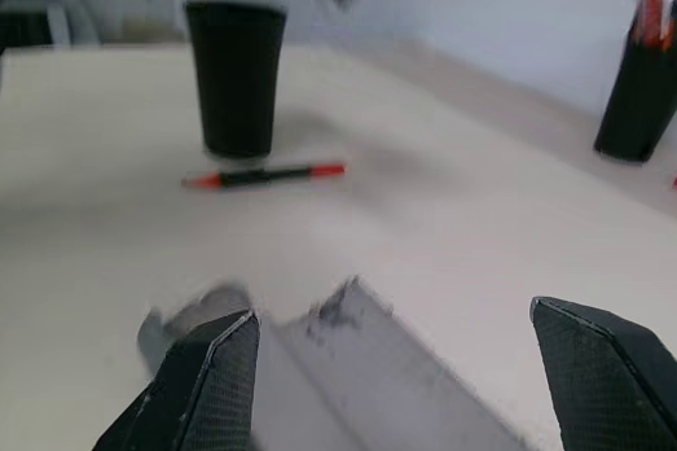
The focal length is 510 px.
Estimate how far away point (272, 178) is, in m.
0.419
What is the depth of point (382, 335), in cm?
28.4
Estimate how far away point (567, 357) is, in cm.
8.7
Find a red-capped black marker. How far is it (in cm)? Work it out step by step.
Pixel: (266, 175)
Edge pixels: (183, 184), (346, 166)
Size in pixels = sqrt((346 - 183)**2 + (184 - 166)**2) = 164 px
True size ~ 13.9 cm
Depth = focal length * true size / size in pixels = 510 * 13.9 / 164 = 43.2 cm
